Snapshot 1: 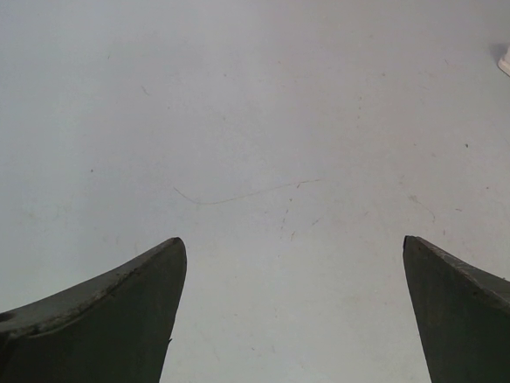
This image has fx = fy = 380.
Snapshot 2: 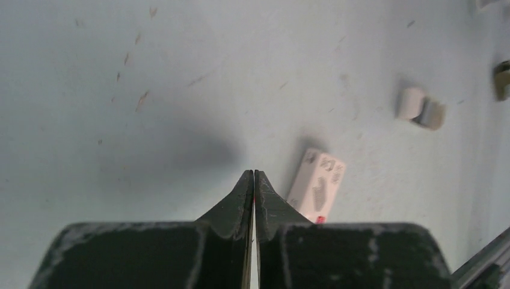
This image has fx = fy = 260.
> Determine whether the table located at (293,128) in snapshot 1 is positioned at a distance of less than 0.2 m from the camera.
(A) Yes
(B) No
(B)
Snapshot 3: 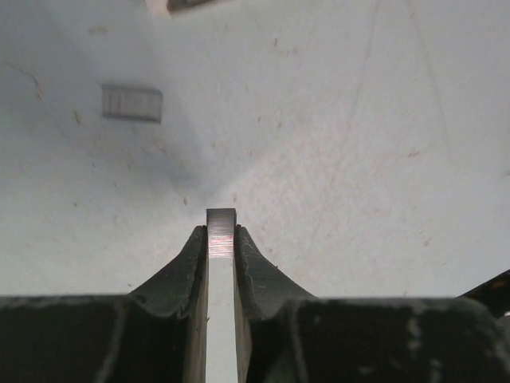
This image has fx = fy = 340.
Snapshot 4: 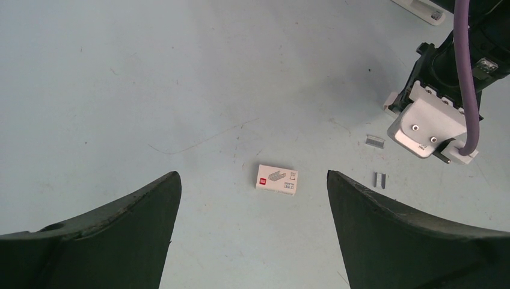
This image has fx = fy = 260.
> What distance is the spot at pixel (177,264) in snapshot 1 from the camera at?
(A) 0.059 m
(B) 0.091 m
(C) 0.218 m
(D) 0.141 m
(D)
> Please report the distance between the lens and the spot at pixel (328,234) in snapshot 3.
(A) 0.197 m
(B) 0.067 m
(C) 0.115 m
(A)
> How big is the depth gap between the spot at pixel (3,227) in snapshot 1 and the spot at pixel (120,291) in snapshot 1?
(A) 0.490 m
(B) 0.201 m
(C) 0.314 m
(C)
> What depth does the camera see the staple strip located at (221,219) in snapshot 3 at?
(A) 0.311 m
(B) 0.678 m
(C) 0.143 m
(C)
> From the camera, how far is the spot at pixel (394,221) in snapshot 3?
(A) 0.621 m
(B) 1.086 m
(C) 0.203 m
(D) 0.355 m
(C)
